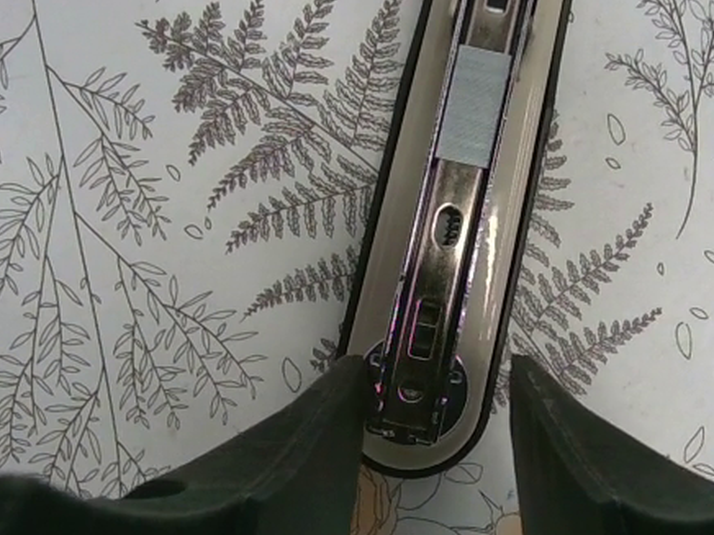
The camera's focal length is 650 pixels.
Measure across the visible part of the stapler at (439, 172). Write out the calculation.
Actual size ~ 4.0 cm
Edges: (381, 161), (534, 192)
Apparent size = sqrt((534 - 381)**2 + (192 - 161)**2) = 156 px
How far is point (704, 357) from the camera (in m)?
0.173
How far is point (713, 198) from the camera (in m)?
0.173
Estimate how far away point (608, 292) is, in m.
0.173
